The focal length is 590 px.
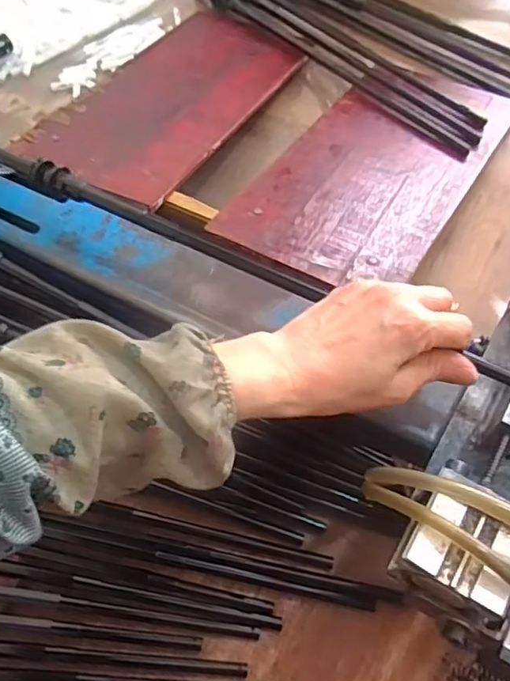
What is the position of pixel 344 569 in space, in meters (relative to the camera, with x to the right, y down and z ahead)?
(0.065, 0.168, 0.422)

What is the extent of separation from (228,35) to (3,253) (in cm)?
42.0

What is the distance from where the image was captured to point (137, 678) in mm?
391

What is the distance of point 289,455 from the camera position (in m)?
0.446

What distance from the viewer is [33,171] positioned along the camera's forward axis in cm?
45.9

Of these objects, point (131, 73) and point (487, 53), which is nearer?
point (131, 73)

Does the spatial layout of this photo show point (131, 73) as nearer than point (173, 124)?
No

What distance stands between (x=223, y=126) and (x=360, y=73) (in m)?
0.190

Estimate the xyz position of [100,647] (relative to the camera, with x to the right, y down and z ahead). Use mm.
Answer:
(-109, 218, 397)

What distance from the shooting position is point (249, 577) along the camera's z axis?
42.5 cm

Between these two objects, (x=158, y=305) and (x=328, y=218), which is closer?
(x=158, y=305)

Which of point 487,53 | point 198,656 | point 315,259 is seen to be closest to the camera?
point 198,656

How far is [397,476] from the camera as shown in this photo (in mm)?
315

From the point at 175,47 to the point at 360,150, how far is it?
282mm

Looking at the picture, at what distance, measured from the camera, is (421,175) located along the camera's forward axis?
22.24 inches

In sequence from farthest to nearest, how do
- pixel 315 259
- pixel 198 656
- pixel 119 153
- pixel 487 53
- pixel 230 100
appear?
pixel 487 53 → pixel 230 100 → pixel 119 153 → pixel 315 259 → pixel 198 656

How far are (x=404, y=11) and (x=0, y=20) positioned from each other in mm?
515

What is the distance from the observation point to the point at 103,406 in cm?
25.5

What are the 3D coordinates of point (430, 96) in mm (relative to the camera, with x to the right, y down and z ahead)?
(190, -265, 670)

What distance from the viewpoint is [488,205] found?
60.4cm

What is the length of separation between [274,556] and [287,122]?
1.601ft

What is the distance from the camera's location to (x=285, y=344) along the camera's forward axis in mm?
326

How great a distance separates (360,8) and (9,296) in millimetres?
579
